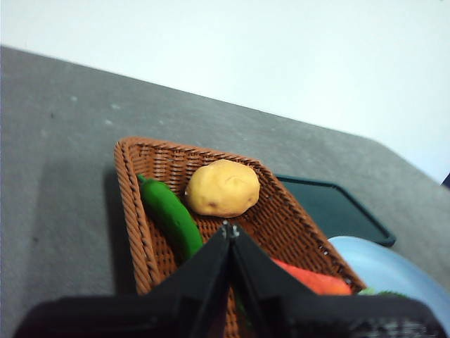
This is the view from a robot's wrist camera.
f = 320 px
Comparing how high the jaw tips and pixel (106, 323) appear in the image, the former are higher.
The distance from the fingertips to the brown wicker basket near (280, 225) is 10 inches.
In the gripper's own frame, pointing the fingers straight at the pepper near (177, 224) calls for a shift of 2 inches left and 3 inches down.
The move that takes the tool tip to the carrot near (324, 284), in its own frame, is 3 inches right, 4 inches down and 4 inches forward.
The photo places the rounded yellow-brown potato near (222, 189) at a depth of 13 inches.
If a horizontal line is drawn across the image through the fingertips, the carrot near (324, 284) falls below it.
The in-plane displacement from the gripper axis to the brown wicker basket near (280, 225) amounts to 2 inches right and 4 inches down.
